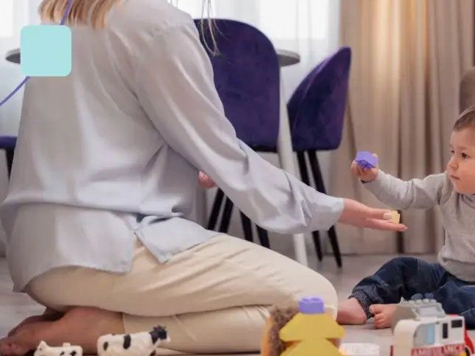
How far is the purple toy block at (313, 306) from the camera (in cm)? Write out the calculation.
Opposite edges: (298, 306), (324, 305)
Actual size: about 3.1 cm
Size in pixels = sqrt((324 - 298)^2 + (306 - 305)^2) = 26 px
Focal length: about 1000 px
Depth = focal length * actual size / size in pixels = 1000 * 3.1 / 26 = 119.2 cm
